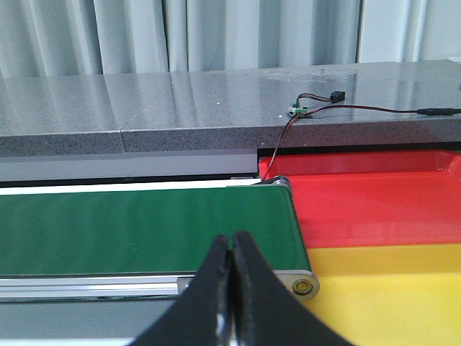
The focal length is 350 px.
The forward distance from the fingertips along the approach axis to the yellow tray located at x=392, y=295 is 18.2 cm.
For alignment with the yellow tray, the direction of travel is right.
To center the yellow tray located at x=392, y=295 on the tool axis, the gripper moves 15.4 cm to the right and 16.9 cm down.
